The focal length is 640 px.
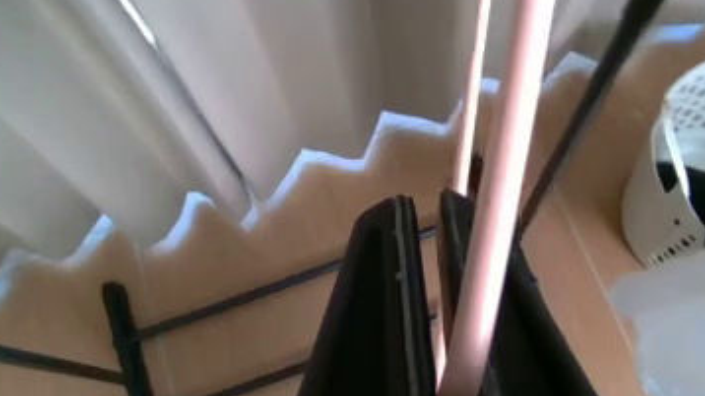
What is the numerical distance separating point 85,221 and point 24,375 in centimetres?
31.5

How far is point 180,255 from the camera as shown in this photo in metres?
1.258

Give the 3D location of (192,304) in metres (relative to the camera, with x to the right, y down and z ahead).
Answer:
(-0.305, 0.203, 1.218)

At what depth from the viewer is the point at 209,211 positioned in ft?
4.221

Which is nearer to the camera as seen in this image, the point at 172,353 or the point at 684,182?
the point at 684,182

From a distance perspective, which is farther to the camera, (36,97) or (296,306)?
(296,306)

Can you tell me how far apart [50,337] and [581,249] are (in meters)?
1.021

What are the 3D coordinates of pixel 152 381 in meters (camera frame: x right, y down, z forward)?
(-0.371, 0.340, 1.175)

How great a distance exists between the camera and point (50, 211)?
1.108 meters

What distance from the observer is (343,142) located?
1.223 meters

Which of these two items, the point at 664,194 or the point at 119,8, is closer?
the point at 119,8

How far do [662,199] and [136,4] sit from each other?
782mm

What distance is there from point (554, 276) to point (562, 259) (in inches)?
1.49

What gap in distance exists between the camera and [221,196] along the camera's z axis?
3.742 feet

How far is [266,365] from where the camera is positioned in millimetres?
1167

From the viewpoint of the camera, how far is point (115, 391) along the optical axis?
1177mm

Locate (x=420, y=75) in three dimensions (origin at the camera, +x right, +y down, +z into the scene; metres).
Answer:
(0.117, -0.209, 1.123)

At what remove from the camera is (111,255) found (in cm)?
127.1

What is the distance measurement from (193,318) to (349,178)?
1.320 ft

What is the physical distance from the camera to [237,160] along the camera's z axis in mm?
1060

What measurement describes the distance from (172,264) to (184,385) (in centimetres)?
23.4
